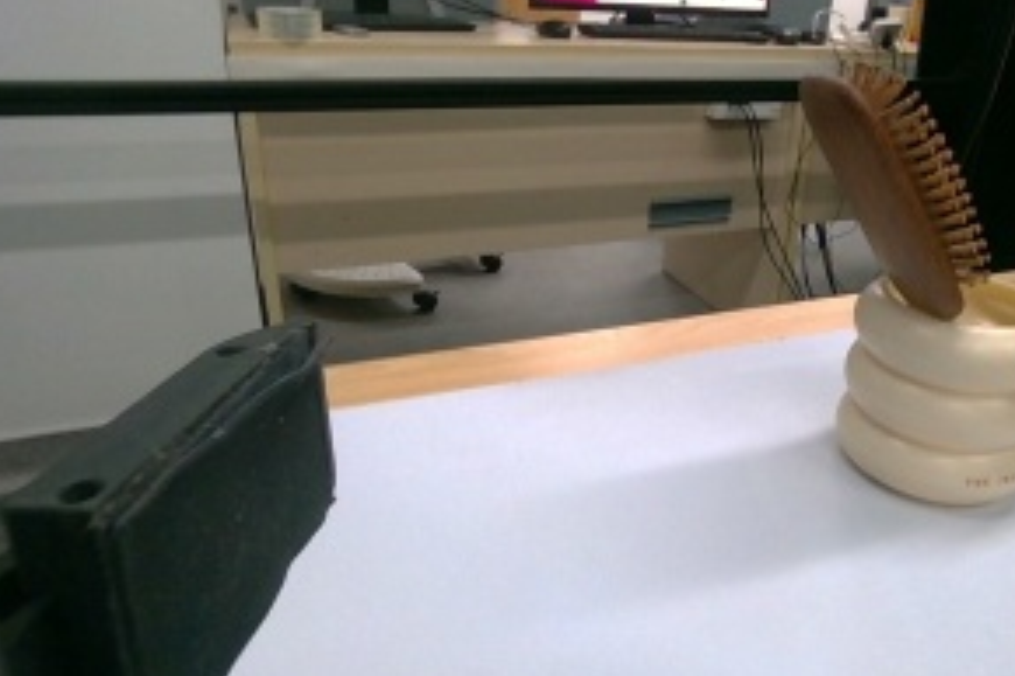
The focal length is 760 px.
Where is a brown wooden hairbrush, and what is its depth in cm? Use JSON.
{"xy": [880, 141], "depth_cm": 31.0}
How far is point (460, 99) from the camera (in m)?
1.109
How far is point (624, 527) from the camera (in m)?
0.356
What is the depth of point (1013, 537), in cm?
36.3
